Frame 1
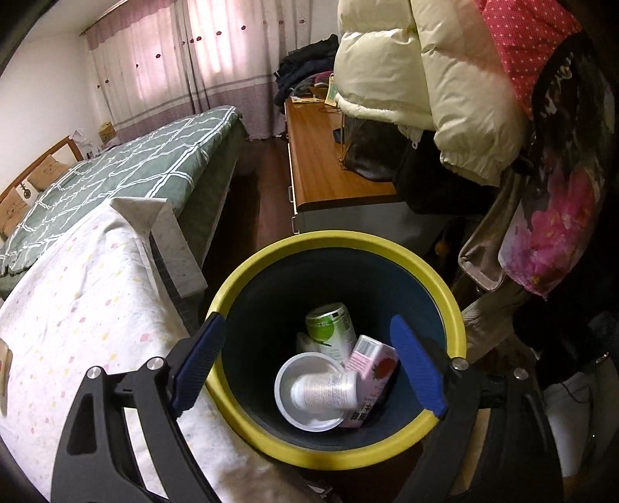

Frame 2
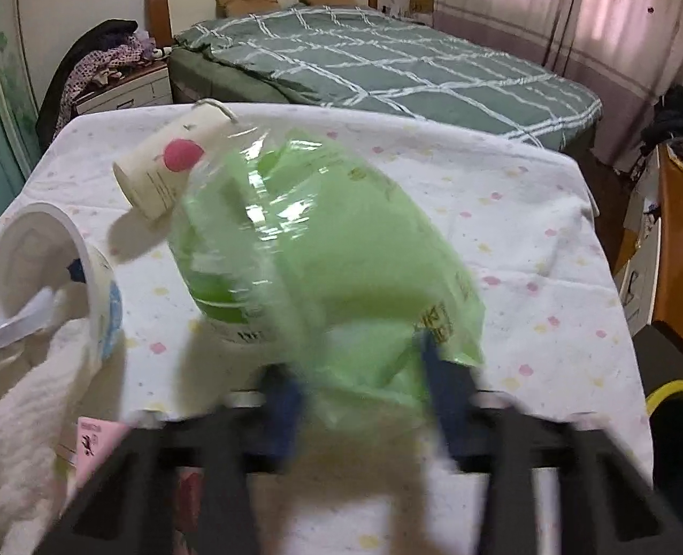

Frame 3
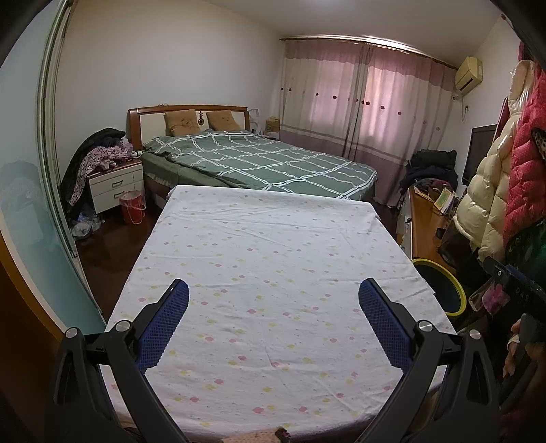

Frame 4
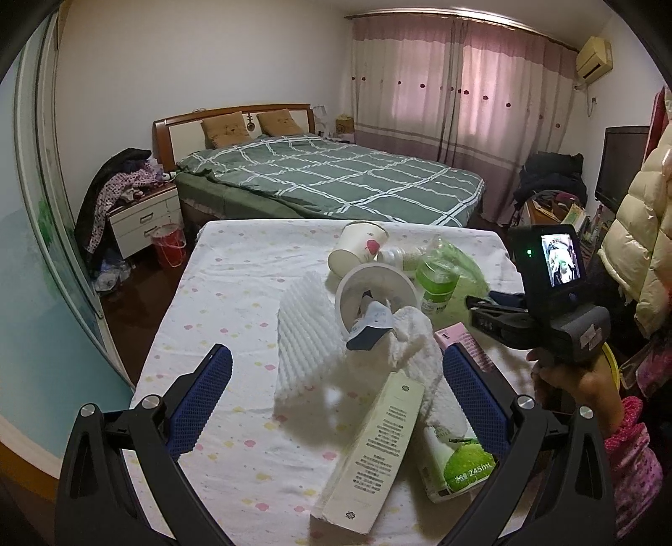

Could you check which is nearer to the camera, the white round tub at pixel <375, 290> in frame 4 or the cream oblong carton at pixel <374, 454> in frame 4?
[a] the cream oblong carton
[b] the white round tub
a
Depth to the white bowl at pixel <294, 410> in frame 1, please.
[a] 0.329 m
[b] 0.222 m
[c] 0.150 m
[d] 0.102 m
b
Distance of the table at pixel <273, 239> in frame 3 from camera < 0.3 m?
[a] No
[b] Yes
a
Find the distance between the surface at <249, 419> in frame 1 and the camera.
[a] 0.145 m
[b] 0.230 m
a
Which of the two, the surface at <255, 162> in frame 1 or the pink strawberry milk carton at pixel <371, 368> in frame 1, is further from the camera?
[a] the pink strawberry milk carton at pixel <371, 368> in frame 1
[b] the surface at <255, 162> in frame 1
b
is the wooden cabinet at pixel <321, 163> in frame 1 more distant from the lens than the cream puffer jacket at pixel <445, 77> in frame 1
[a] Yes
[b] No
a
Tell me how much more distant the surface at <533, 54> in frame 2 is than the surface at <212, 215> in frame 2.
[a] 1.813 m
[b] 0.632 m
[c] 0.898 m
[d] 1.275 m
a
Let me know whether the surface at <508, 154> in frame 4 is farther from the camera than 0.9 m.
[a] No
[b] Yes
b
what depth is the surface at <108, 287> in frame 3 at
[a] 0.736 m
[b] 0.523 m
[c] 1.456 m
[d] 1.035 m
d
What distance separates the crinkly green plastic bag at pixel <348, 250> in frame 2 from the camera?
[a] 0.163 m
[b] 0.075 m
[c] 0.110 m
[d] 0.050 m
c
